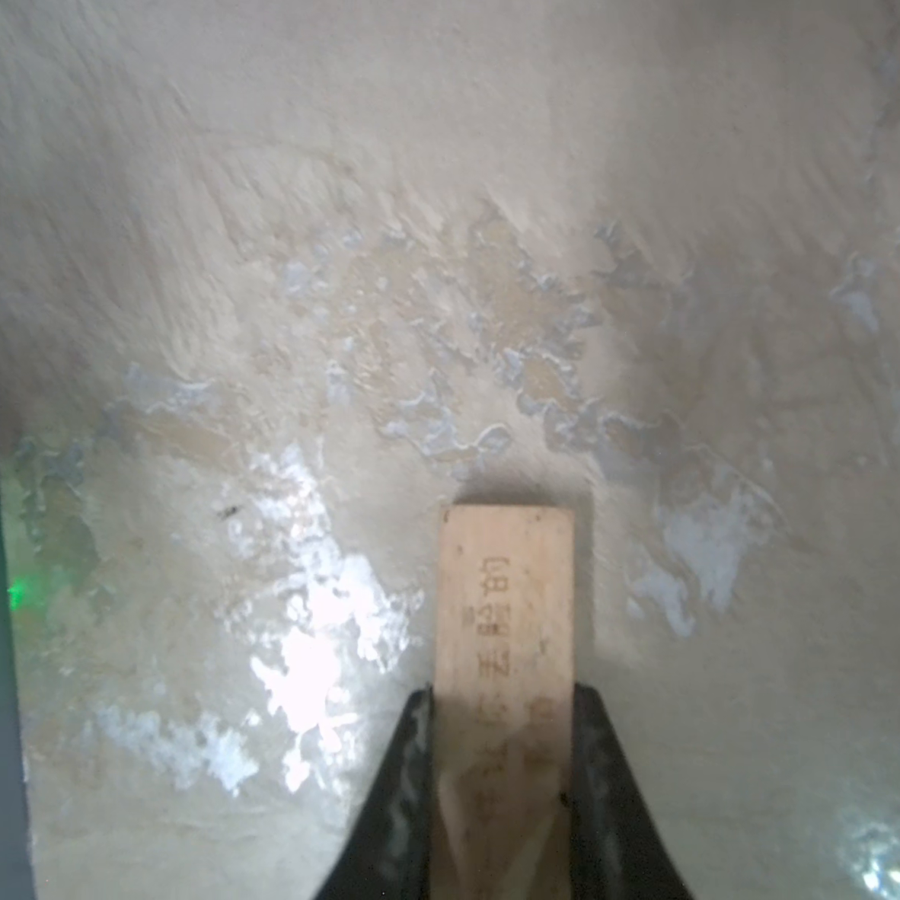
Ignoring sideways offset, the plain tan wooden plank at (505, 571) is ahead of the fingertips along the approach axis by 0.012 m.
In the wrist camera image, the vertical offset of the plain tan wooden plank from the gripper's pointing line is 0.025 m up.
Measured sideways from the fingers, the position of the plain tan wooden plank is 0.002 m to the right.
